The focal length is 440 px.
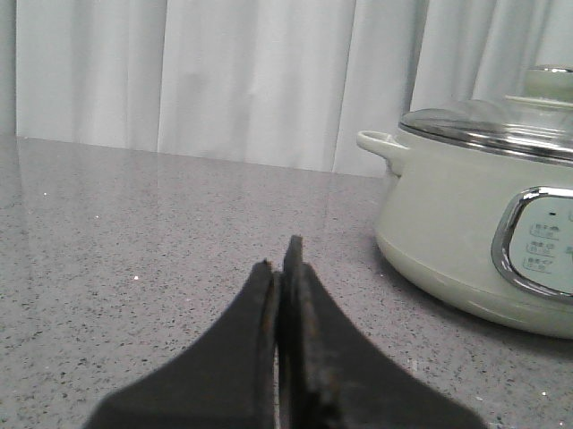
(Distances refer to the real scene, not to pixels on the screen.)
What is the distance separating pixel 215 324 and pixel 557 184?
26.9 cm

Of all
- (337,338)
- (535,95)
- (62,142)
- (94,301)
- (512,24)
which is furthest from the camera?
(62,142)

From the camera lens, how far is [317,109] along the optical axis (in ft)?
2.485

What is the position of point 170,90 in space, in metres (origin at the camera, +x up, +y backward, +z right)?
(0.177, -0.750, -0.199)

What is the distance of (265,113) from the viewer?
766 millimetres

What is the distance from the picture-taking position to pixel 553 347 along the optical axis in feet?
1.032

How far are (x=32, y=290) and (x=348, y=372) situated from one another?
1.034 ft

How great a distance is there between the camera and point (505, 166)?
29.3cm

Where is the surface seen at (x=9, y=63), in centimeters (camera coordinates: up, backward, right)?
(22.1, -74.5, -46.8)

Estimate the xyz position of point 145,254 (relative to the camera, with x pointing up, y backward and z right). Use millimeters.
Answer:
(-53, -390, -126)

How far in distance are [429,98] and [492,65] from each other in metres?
0.112

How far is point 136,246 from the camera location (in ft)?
1.328

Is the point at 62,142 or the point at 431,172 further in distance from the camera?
the point at 62,142

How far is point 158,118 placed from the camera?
2.513 ft

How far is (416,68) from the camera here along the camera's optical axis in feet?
2.430

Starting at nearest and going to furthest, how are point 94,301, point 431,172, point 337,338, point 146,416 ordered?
point 146,416, point 337,338, point 94,301, point 431,172

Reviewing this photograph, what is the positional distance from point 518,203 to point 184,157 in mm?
599

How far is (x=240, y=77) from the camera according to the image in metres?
0.747

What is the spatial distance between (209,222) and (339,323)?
0.407 meters

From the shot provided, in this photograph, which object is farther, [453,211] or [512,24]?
[512,24]

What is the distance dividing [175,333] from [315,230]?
0.243 m

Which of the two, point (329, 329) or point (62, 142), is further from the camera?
point (62, 142)

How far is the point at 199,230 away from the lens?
1.508ft
